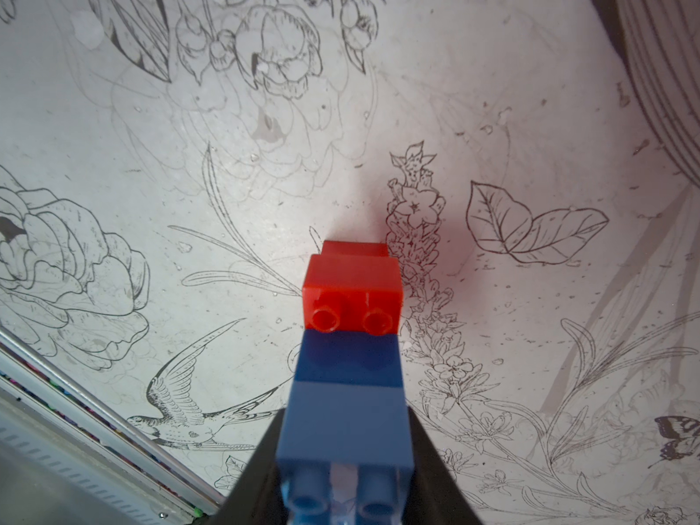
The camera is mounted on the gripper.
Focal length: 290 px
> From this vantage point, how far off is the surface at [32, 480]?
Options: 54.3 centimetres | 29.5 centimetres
29.5 centimetres
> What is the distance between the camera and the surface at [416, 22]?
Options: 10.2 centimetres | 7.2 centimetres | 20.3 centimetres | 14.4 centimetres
10.2 centimetres
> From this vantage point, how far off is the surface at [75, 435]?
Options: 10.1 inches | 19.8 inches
10.1 inches
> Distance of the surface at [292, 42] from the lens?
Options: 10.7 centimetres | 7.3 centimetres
10.7 centimetres
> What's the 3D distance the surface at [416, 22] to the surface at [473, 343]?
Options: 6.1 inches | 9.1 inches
6.1 inches
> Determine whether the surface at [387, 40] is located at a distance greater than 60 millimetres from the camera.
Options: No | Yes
Yes
